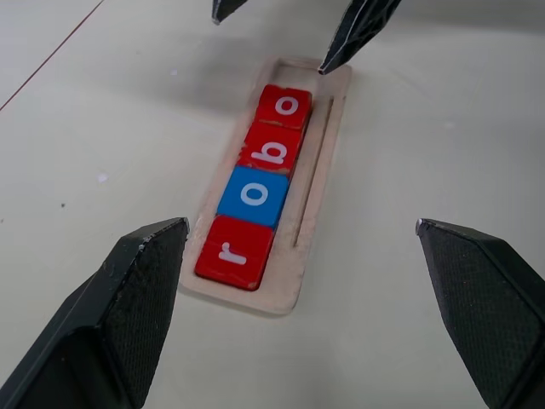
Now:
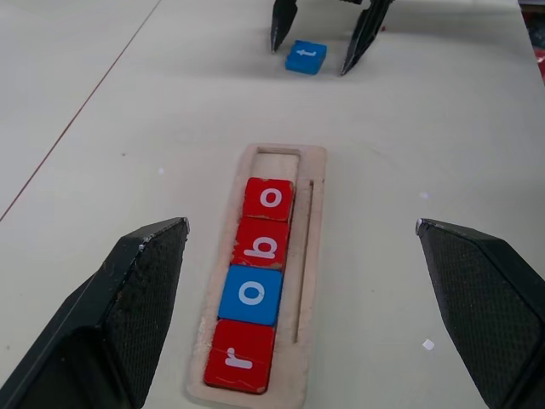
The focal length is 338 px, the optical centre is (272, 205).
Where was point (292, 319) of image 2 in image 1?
[293, 225]
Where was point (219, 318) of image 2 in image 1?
[217, 214]
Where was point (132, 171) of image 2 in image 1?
[145, 71]
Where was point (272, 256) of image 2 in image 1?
[281, 161]
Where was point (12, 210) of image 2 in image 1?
[19, 96]
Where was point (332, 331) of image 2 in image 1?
[334, 241]
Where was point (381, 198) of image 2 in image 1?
[405, 122]
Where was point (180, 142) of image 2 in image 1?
[198, 47]
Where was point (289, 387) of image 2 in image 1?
[281, 288]
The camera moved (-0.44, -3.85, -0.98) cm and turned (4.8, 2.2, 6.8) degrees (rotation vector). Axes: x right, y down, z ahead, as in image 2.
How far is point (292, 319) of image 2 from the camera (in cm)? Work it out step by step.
In image 1: (293, 225)
Lens distortion: small
With the camera's turn undone = (293, 225) rotated by (-4.8, -2.2, -6.8) degrees = (284, 252)
Parallax in y = 252 - 319 = -67 px
Pixels from centre = 252 - 205 = 47 px
Depth = (focal length × move down - pixels from centre × move ahead) / parallax = (338 × (-3.85) - 47 × (-0.98)) / (-67) = (-1301.3 - (-46.06)) / (-67) = -1255.24 / (-67) = 18.7 cm
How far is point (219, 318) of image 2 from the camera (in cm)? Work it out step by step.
In image 1: (217, 214)
Lens distortion: small
With the camera's turn undone = (217, 214) rotated by (-4.8, -2.2, -6.8) degrees = (206, 250)
Parallax in y = 250 - 318 = -68 px
Pixels from centre = 250 - 205 = 45 px
Depth = (focal length × move down - pixels from centre × move ahead) / parallax = (338 × (-3.85) - 45 × (-0.98)) / (-68) = (-1301.3 - (-44.1)) / (-68) = -1257.2 / (-68) = 18.5 cm
